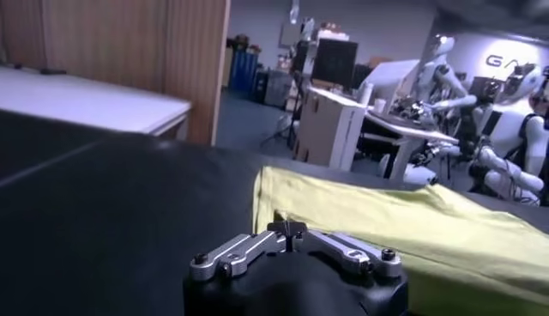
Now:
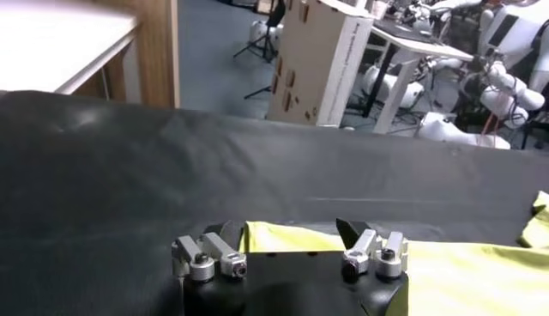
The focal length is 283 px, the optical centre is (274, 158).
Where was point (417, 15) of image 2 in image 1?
[420, 112]
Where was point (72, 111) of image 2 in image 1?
[156, 141]
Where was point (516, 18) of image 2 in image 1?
[500, 113]
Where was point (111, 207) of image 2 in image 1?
[177, 179]
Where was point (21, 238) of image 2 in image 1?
[138, 182]
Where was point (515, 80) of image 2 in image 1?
[507, 162]
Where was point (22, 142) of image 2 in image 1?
[133, 152]
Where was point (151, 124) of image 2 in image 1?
[199, 152]
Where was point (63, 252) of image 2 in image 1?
[156, 190]
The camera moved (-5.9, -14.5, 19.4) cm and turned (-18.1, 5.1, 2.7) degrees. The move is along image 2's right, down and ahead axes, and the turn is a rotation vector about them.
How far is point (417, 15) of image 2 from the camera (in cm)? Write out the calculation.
Same point in image 1: (420, 112)
Lens distortion: small
Without the rotation = (420, 112) rotated by (18.1, -5.1, -2.7) degrees = (399, 9)
Shift in x = 399 - 417 = -18 px
Pixels from centre = 399 - 274 = 125 px
Depth = (focal length * move right - pixels from centre * move ahead) / shift = (283 * (-5.9) - 125 * 19.4) / (-18) = (-1669.7 - 2425) / (-18) = -4094.7 / (-18) = 227.5 cm
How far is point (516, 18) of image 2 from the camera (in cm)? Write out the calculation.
Same point in image 1: (500, 113)
Lens distortion: small
Without the rotation = (500, 113) rotated by (18.1, -5.1, -2.7) degrees = (479, 9)
Shift in x = 479 - 516 = -37 px
Pixels from centre = 479 - 274 = 205 px
Depth = (focal length * move right - pixels from centre * move ahead) / shift = (283 * (-5.9) - 205 * 19.4) / (-37) = (-1669.7 - 3977) / (-37) = -5646.7 / (-37) = 152.6 cm
